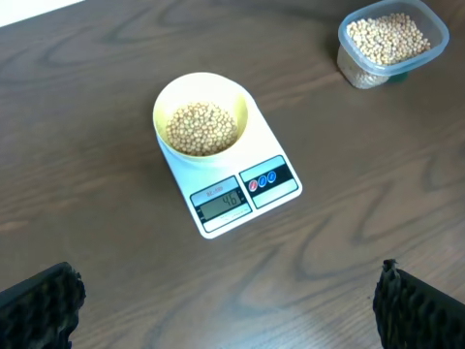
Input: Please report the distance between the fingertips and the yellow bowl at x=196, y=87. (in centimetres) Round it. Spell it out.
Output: Thirty-six centimetres
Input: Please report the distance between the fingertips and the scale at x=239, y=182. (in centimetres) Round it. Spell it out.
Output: Thirty-three centimetres
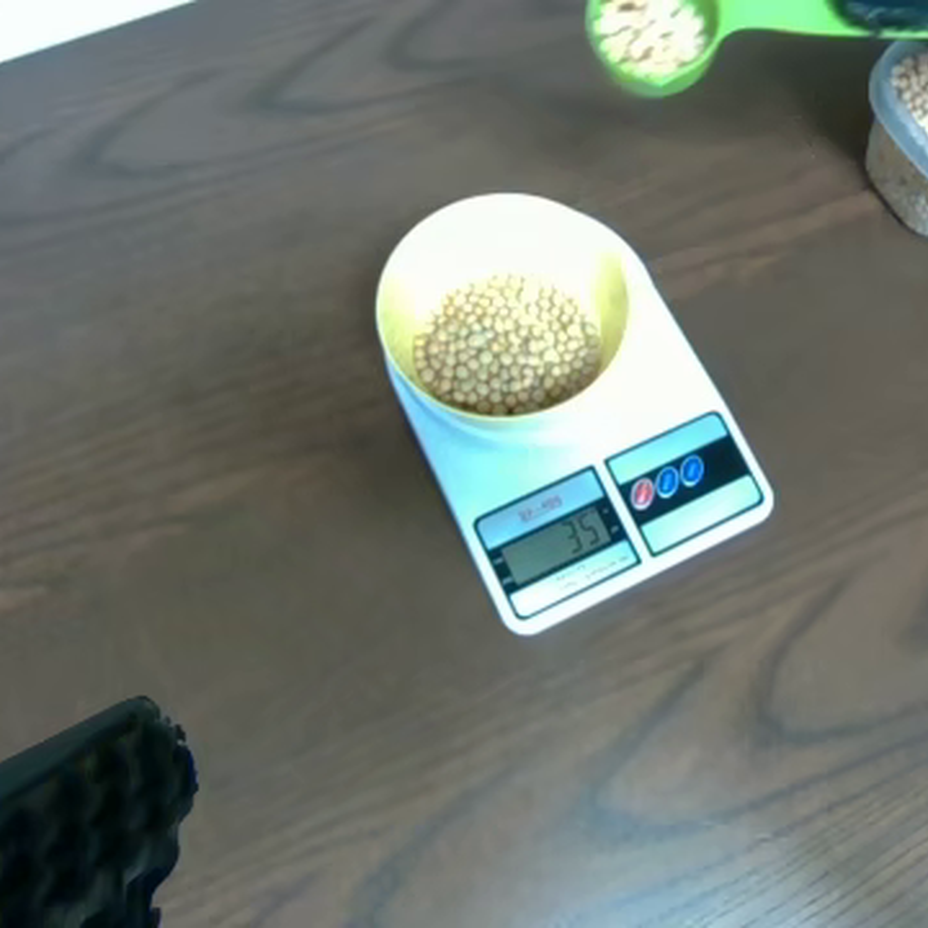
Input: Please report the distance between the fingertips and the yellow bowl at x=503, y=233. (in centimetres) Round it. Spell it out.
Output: Thirty-six centimetres
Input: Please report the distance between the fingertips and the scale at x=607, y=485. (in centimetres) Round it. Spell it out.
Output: Thirty-three centimetres
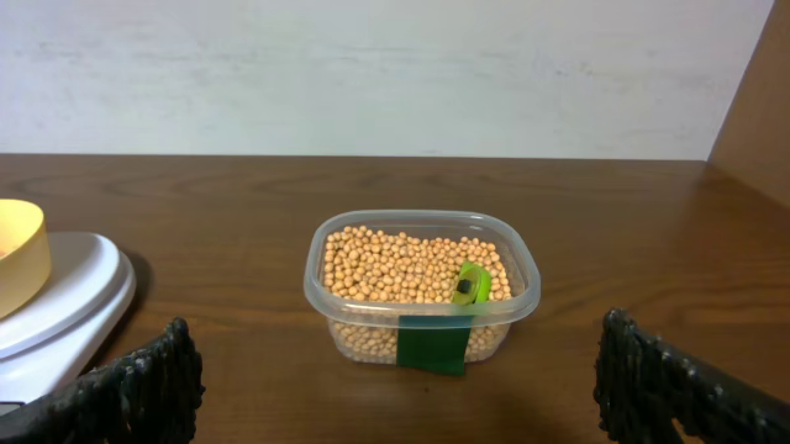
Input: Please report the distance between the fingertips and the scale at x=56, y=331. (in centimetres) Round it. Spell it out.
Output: Twenty-nine centimetres
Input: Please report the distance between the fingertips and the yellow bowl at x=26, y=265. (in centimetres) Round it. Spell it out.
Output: Thirty centimetres
